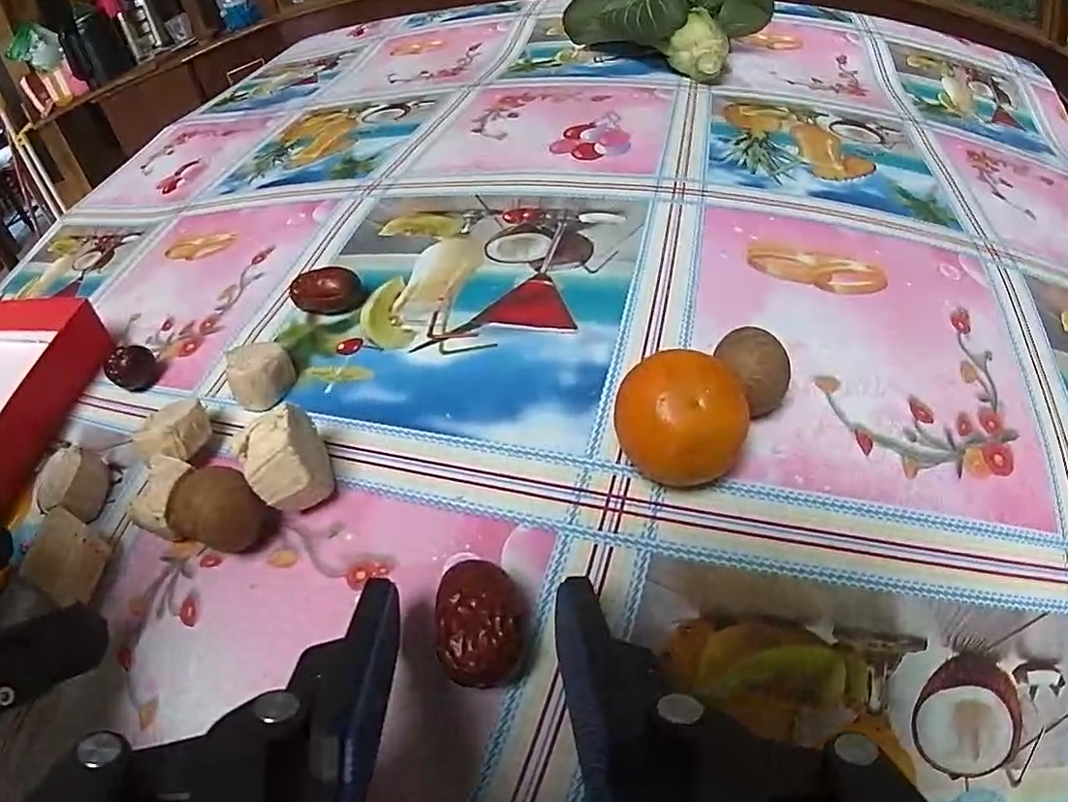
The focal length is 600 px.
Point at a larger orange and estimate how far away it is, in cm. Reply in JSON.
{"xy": [681, 414], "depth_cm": 12.0}
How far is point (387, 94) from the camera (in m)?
0.354
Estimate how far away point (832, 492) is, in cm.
12.4
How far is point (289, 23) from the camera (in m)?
1.076
